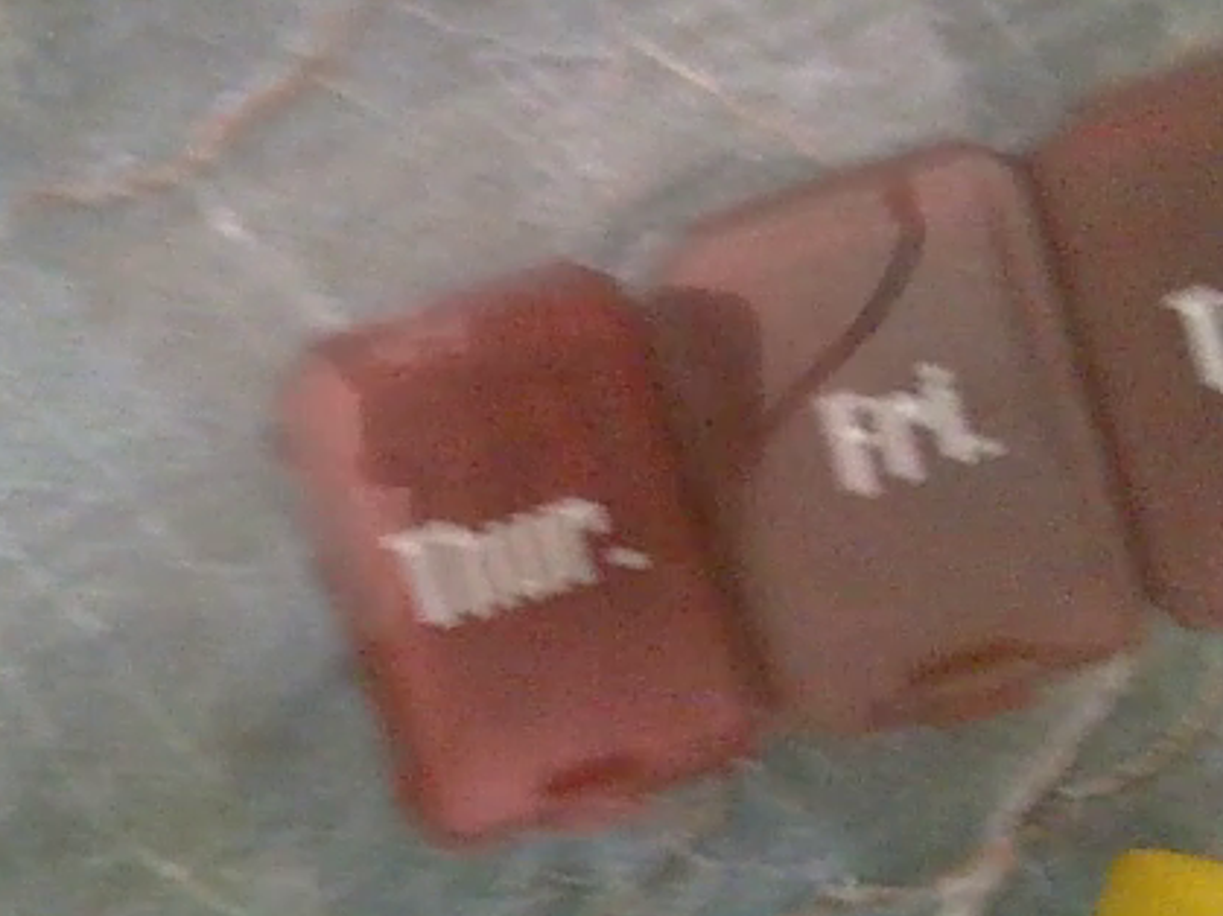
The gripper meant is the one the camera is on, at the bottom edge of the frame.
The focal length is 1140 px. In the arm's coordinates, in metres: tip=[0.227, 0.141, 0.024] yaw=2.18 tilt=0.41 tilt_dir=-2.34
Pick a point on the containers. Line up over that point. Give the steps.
Containers: pixel (856, 488)
Going straight down, the gripper lands at: (532, 848)
Offset right in the picture ≈ 0.026 m
Offset up in the picture ≈ 0.034 m
Picture right, in the arm's axes = (cos(yaw), sin(yaw)) = (cos(2.18), sin(2.18)) = (-0.572, 0.820)
Picture up, in the arm's axes = (-sin(yaw), cos(yaw)) = (-0.820, -0.572)
Move = offset right × picture right + offset up × picture up = 0.026 × (-0.572, 0.820) + 0.034 × (-0.820, -0.572) = (-0.043, 0.002) m
Target = tip + move = (0.227, 0.141) + (-0.043, 0.002) = (0.184, 0.143) m
Distance to move = √((-0.043)² + 0.002²) = 0.043 m
Lined up already (within 0.02 m)? 0.043 ≥ 0.02, so no
